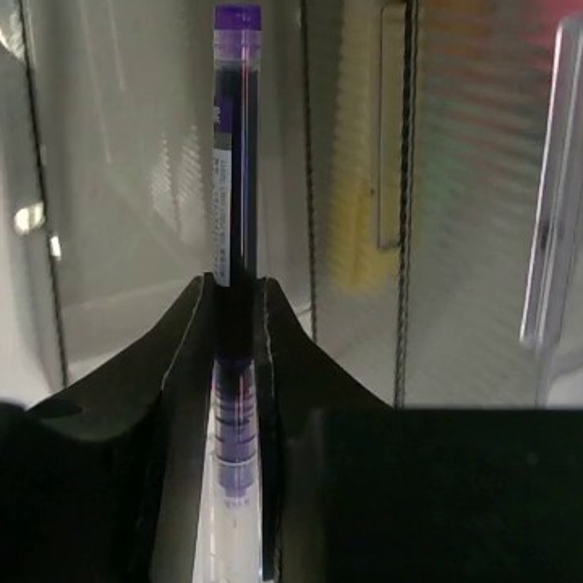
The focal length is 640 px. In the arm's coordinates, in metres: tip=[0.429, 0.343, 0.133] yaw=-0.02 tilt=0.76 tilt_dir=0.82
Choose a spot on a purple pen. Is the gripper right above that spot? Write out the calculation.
Purple pen: pixel (234, 144)
Where the gripper would land: (92, 179)
Error right in the image ≈ -0.005 m (as if seen from straight overhead; perspective puts the point's pixel right of the landing spot)
Error up in the image ≈ 0.037 m
Image right, in the arm's axes = (cos(yaw), sin(yaw)) = (cos(-0.02), sin(-0.02)) = (1.000, -0.020)
Image up, in the arm's axes = (-sin(yaw), cos(yaw)) = (0.020, 1.000)
Move = error right × image right + error up × image up = -0.005 × (1.000, -0.020) + 0.037 × (0.020, 1.000) = (-0.004, 0.037) m
Goal = tip + move = (0.429, 0.343) + (-0.004, 0.037) = (0.425, 0.380) m
Length of the move = √((-0.004)² + 0.037²) = 0.037 m
Lined up (within 0.02 m)? 0.037 ≥ 0.02, so no
